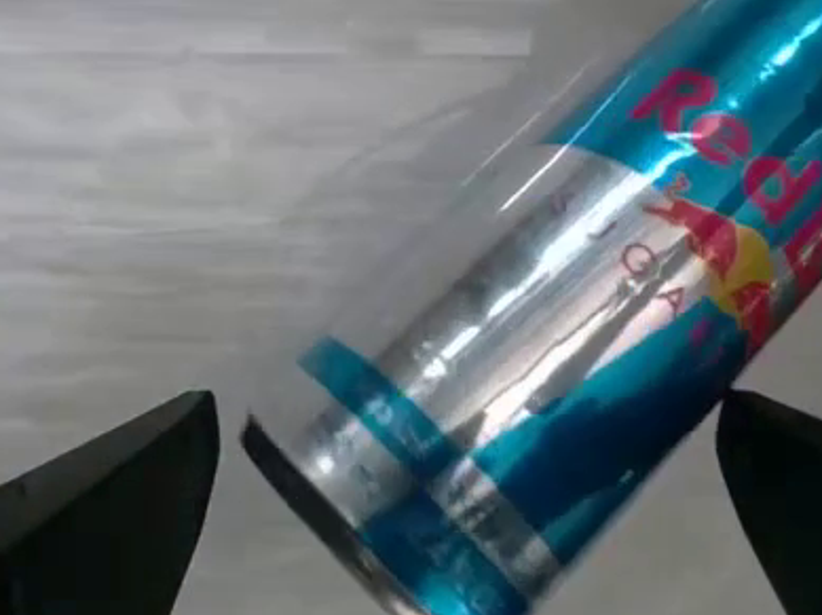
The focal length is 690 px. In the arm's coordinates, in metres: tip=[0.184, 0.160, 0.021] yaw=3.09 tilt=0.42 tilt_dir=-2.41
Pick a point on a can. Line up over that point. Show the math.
Can: at (544, 345)
Going straight down, the gripper lands at: (478, 419)
Gap right in the image ≈ 0.001 m
Gap up in the image ≈ 0.014 m
Image right, in the arm's axes = (cos(yaw), sin(yaw)) = (cos(3.09), sin(3.09)) = (-0.999, 0.052)
Image up, in the arm's axes = (-sin(yaw), cos(yaw)) = (-0.052, -0.999)
Move = gap right * image right + gap up * image up = 0.001 * (-0.999, 0.052) + 0.014 * (-0.052, -0.999) = (-0.002, -0.014) m
Goal = tip + move = (0.184, 0.160) + (-0.002, -0.014) = (0.182, 0.146) m
Length of the move = sqrt((-0.002)^2 + (-0.014)^2) = 0.014 m
Lined up before the move (within 0.02 m)? 0.014 < 0.02, so yes
